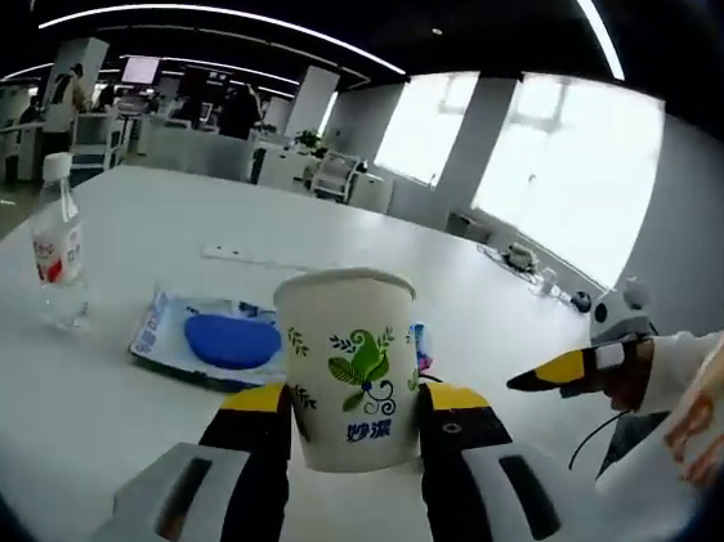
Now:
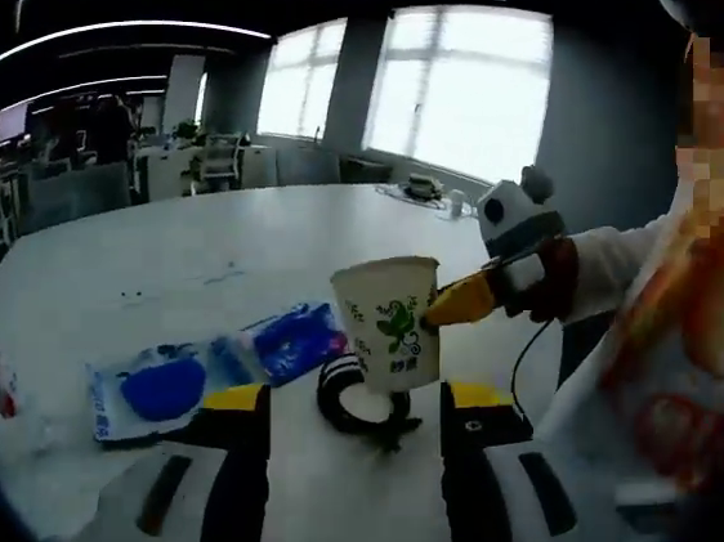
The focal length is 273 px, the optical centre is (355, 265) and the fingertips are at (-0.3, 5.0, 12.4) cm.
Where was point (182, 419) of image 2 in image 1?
[238, 372]
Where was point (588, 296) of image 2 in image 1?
[657, 391]
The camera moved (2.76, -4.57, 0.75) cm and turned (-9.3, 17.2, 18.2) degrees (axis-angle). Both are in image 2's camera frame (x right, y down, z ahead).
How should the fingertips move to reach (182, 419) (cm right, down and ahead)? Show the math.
In image 1: (238, 372)
Lens distortion: too large to triangulate
Depth ≈ 20.2 cm
Right of the camera ≈ -17.6 cm
Down from the camera ≈ 15.6 cm
From the fingertips = (right, down, depth) - fingertips = (-17.6, 15.6, 20.2) - (-0.3, 5.0, 12.4) = (-17.3, 10.6, 7.8) cm
Between the fingers? no
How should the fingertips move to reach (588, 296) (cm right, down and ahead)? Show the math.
In image 1: (657, 391)
Lens distortion: too large to triangulate
Depth ≈ 18.7 cm
Right of the camera ≈ 22.1 cm
Down from the camera ≈ 3.0 cm
From the fingertips = (right, down, depth) - fingertips = (22.1, 3.0, 18.7) - (-0.3, 5.0, 12.4) = (22.4, -2.0, 6.3) cm
Between the fingers? no
